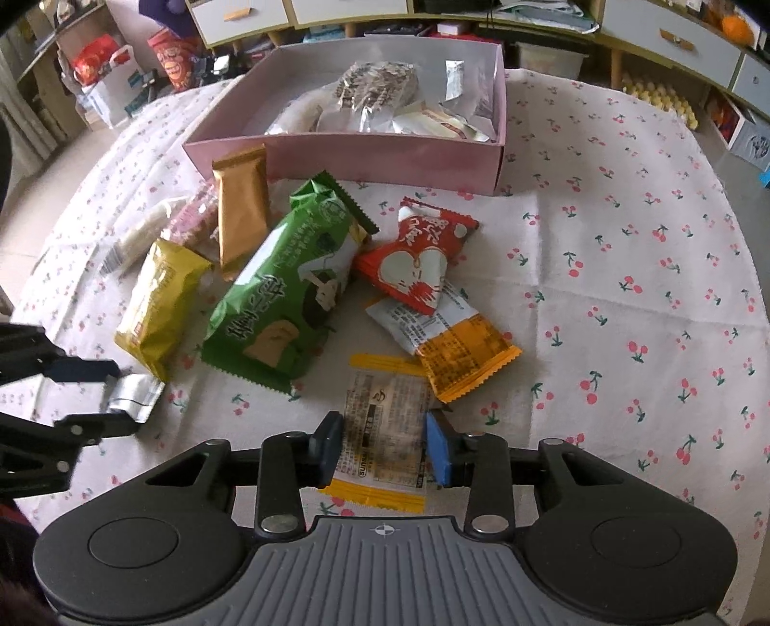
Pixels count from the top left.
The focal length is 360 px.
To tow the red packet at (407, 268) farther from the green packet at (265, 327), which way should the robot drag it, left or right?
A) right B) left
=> A
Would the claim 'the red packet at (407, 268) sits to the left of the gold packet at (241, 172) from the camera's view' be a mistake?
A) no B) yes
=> B
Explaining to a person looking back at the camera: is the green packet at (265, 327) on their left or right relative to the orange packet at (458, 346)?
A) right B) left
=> A
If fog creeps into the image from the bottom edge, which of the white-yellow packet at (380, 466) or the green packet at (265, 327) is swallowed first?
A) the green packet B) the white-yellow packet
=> B
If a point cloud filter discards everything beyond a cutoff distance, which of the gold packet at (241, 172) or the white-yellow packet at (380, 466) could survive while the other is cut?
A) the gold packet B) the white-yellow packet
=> B
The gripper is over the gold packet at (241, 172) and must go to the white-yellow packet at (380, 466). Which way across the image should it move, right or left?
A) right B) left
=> A
